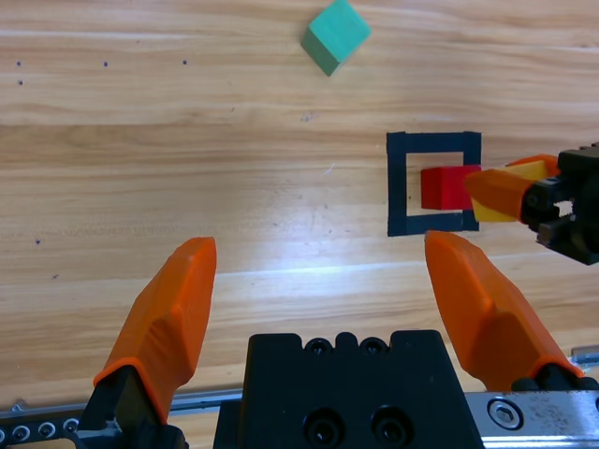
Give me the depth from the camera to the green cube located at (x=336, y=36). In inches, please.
12.1
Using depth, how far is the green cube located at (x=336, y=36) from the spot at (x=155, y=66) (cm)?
16.1
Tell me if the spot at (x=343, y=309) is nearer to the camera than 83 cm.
Yes
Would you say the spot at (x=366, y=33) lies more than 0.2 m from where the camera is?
Yes
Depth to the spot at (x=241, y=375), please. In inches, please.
14.3
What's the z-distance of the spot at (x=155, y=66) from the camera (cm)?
32.6
